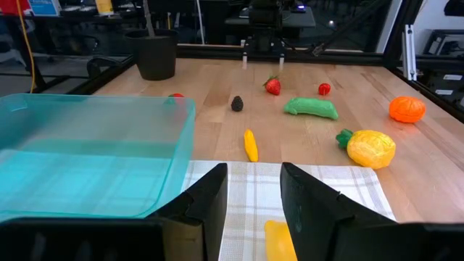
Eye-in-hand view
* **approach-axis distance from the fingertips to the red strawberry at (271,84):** 40.7 cm.
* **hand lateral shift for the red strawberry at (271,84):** Right: 6.7 cm.
